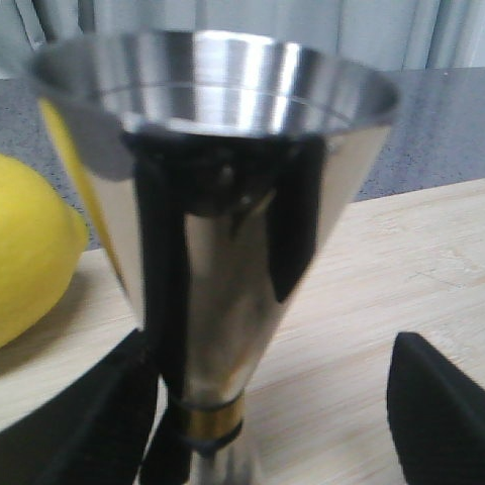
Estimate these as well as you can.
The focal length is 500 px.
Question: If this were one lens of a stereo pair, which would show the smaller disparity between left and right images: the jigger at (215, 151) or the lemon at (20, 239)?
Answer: the lemon

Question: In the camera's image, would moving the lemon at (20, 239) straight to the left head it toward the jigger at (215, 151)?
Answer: no

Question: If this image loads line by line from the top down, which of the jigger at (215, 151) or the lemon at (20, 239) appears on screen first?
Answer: the jigger

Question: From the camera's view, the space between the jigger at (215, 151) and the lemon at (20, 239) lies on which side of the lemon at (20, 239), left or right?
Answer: right

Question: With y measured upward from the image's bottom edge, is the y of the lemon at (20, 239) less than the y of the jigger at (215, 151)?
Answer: yes

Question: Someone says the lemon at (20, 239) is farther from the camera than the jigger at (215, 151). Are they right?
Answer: yes

